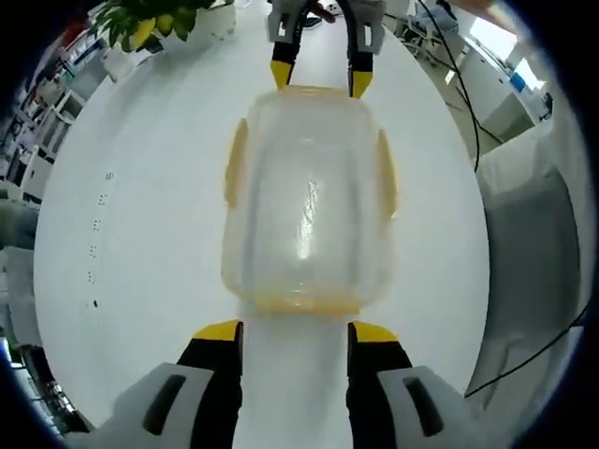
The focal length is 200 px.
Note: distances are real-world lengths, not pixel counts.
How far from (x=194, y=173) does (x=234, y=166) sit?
0.169ft

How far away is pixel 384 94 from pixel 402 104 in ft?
0.113

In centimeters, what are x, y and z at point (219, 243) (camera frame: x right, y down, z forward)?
(-7.7, 1.2, 18.9)

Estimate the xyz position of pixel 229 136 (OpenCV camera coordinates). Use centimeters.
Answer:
(-8.3, -11.8, 21.5)

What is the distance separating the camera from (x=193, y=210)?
0.196 metres

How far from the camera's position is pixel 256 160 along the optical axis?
0.208 meters

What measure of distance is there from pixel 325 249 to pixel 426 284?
0.124 metres

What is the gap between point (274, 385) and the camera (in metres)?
0.158

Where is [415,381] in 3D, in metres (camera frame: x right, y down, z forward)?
(0.042, 0.053, 0.046)

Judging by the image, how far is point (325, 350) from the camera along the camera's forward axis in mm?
167

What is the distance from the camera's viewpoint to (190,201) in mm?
198

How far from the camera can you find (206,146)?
0.698 feet

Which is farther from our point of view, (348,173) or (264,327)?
(348,173)

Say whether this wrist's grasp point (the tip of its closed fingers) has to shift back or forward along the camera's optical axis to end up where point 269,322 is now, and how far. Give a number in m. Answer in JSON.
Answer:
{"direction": "forward", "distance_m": 0.049}

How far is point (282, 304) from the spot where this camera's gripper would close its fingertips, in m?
0.057

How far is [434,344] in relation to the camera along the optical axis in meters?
0.164

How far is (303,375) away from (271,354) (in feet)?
0.131

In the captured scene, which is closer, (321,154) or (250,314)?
(250,314)

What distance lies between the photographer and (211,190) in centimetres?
20.1

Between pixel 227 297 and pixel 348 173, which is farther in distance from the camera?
pixel 348 173

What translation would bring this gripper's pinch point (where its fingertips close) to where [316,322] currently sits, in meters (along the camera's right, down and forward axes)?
(0.022, 0.035, 0.050)

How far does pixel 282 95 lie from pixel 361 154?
0.463 feet

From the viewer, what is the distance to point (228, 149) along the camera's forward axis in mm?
211

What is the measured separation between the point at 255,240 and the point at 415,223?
0.570 ft

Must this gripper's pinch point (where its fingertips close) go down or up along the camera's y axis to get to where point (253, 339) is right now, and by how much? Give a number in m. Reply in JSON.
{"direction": "down", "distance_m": 0.054}
